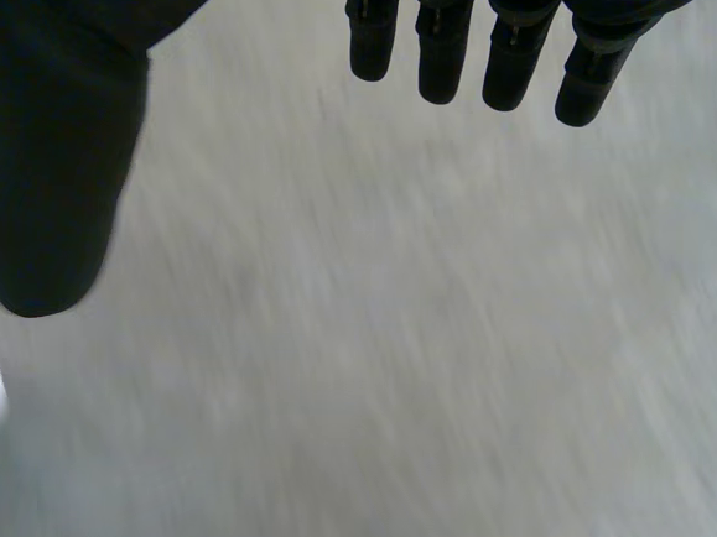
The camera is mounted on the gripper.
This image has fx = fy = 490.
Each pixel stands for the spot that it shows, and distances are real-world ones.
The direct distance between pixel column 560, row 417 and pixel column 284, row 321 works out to 477 mm.
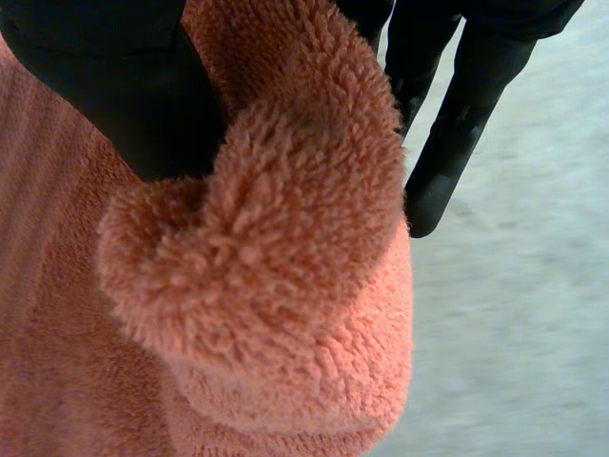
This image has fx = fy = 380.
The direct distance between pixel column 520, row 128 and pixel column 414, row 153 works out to 181 mm.
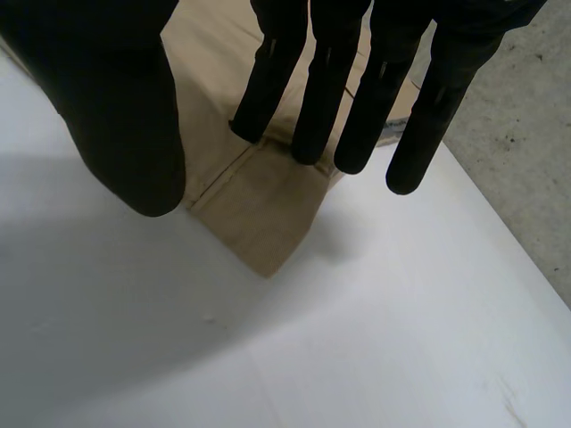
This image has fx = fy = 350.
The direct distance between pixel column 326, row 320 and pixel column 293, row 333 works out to 20 mm.
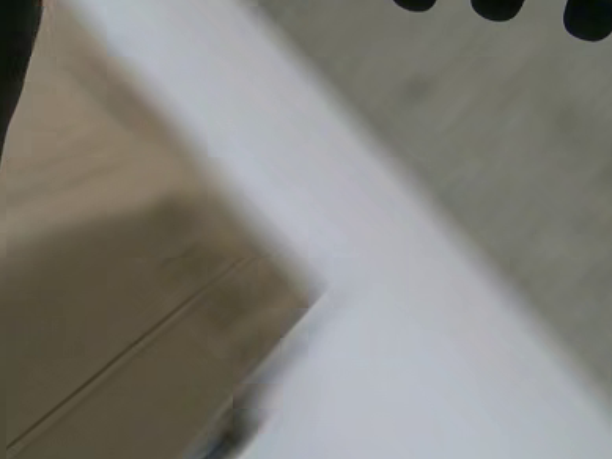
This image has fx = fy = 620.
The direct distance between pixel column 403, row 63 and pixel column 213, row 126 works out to 261 mm.
